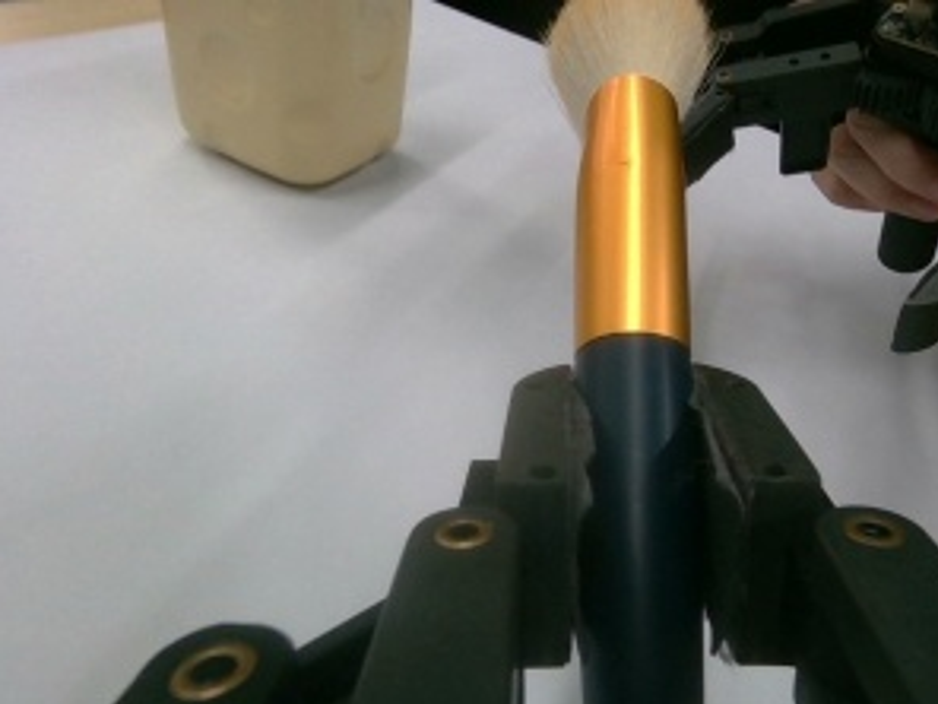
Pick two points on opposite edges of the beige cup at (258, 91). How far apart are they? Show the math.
Physical size ≈ 9.7 cm
Edge pixels: (175, 91), (404, 91)
Apparent size = 404 − 175 = 229 px
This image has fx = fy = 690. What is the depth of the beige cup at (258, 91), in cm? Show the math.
Depth = focal length × physical size / apparent size = 690 × 9.7 / 229 = 29.2 cm
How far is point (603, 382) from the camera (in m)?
0.090
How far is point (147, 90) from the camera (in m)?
0.345
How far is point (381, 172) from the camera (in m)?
0.341
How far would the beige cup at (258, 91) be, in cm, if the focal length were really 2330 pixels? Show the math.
Depth = focal length × physical size / apparent size = 2330 × 9.7 / 229 = 98.7 cm
